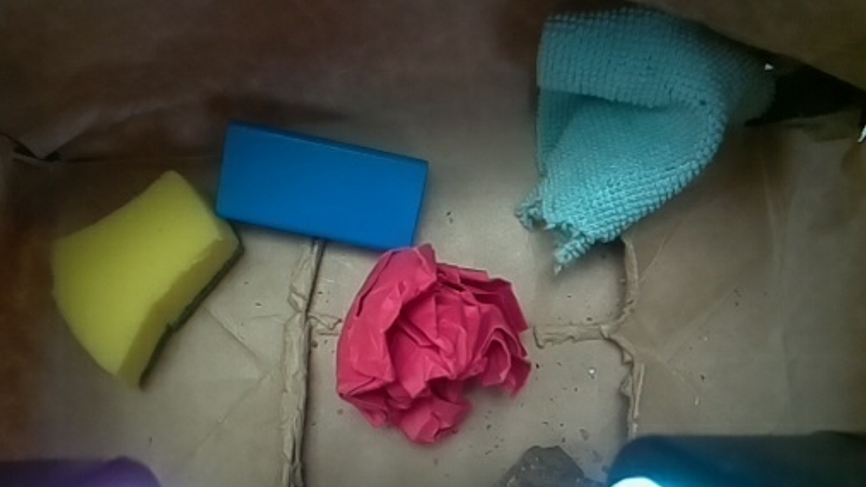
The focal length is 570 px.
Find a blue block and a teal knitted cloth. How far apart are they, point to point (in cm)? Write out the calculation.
Blue block: pixel (292, 183), depth ≈ 16.8 cm
Teal knitted cloth: pixel (644, 89), depth ≈ 14.0 cm
Gap in the image plane ≈ 9.4 cm
Depth gap = 16.8 - 14.0 = 2.8 cm
Straight-line distance = √(gap in the image plane² + depth gap²) = √(9.4² + 2.8²) = 9.8 cm
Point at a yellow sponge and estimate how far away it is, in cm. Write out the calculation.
Position in the image: (128, 274)
Opposite edges: (76, 333), (206, 203)
Size in the image = √((206 - 76)² + (333 - 203)²) = 184 px
True size ≈ 5.4 cm
Depth = focal length × true size / size in the image = 570 × 5.4 / 184 = 16.7 cm
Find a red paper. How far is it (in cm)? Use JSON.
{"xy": [433, 328], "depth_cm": 13.7}
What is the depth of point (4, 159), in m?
0.17
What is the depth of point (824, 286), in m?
0.16
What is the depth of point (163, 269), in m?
0.16
